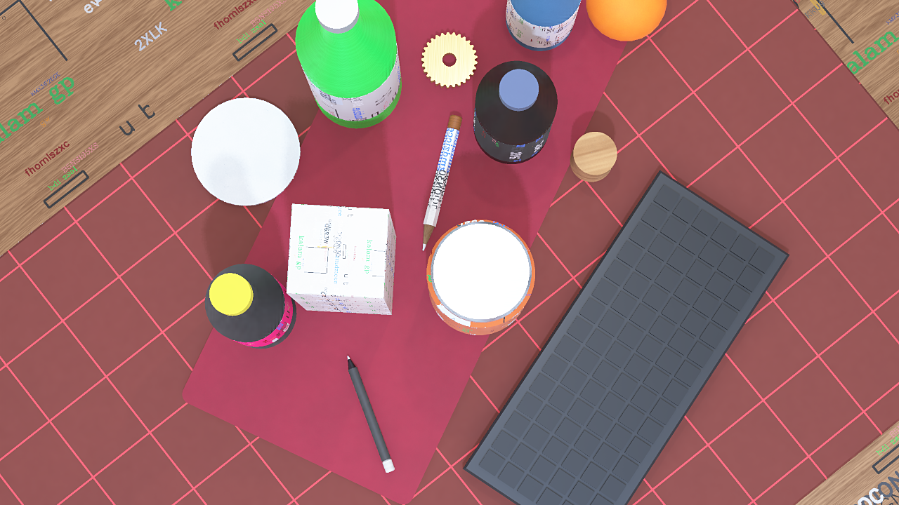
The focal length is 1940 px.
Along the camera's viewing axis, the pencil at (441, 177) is 1.64 m out.
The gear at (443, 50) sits 1.65 m from the camera.
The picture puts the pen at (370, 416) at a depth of 1.62 m.
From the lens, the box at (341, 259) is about 1.44 m away.
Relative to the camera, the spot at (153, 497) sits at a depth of 1.62 m.
